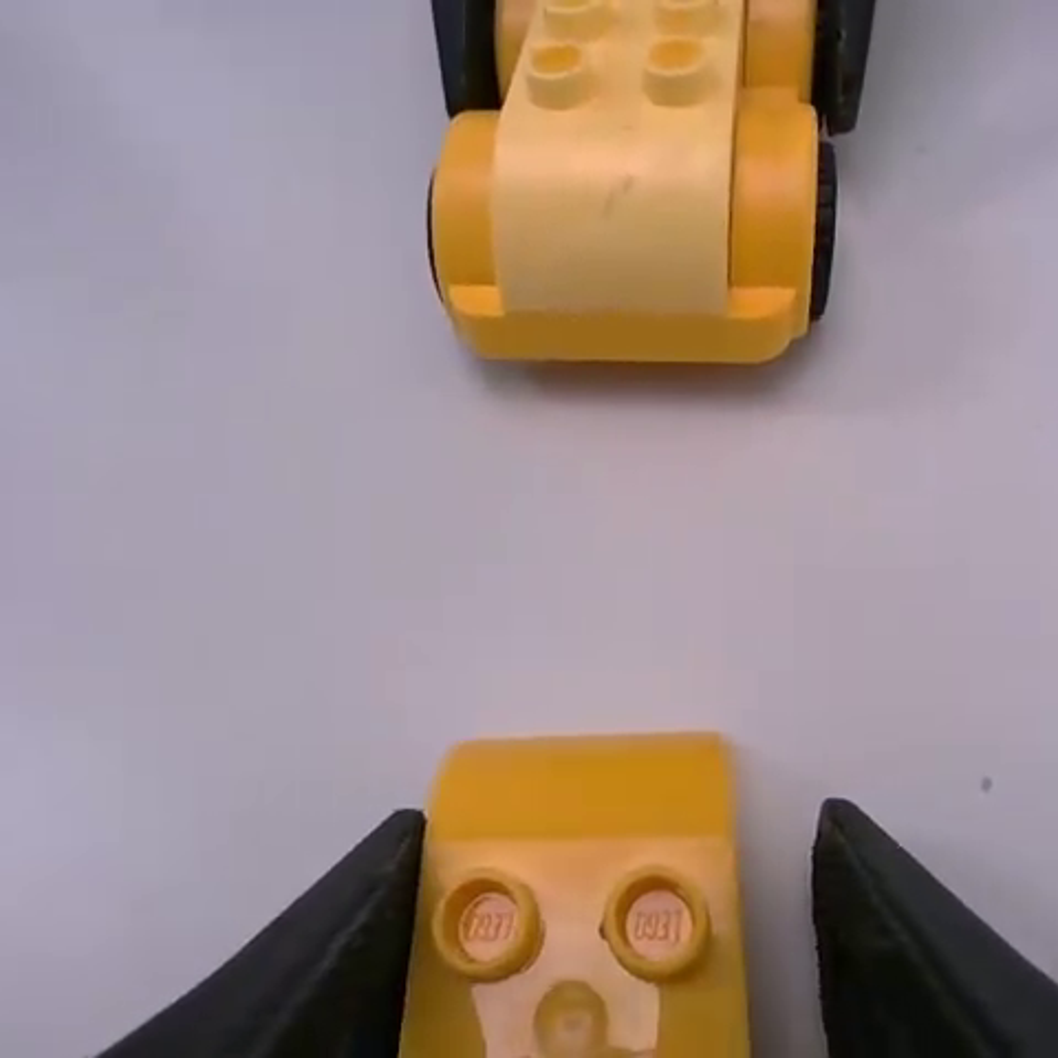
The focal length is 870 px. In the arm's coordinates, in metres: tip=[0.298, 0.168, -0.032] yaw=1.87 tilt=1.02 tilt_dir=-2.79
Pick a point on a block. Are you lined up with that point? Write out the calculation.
Block: pixel (578, 790)
Spot straight below the gripper: (626, 855)
Gap right in the picture ≈ -0.004 m
Gap up in the picture ≈ 0.004 m
Picture right, in the arm's axes = (cos(yaw), sin(yaw)) = (cos(1.87), sin(1.87)) = (-0.295, 0.956)
Picture up, in the arm's axes = (-sin(yaw), cos(yaw)) = (-0.956, -0.295)
Move = gap right × picture right + gap up × picture up = -0.004 × (-0.295, 0.956) + 0.004 × (-0.956, -0.295) = (-0.003, -0.005) m
Target = tip + move = (0.298, 0.168) + (-0.003, -0.005) = (0.295, 0.163) m
Length of the move = √((-0.003)² + (-0.005)²) = 0.006 m
Lined up (within 0.02 m)? 0.006 < 0.02, so yes
